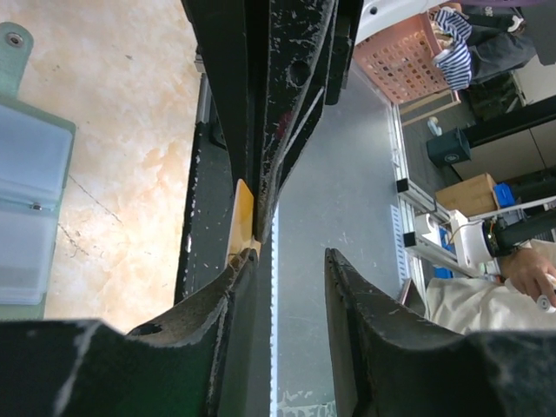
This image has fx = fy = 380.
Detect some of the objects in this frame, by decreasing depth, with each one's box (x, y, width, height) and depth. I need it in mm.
blue box: [494, 183, 22, 25]; 3919 mm
cardboard box: [436, 174, 63, 42]; 3609 mm
striped cloth: [433, 8, 40, 83]; 788 mm

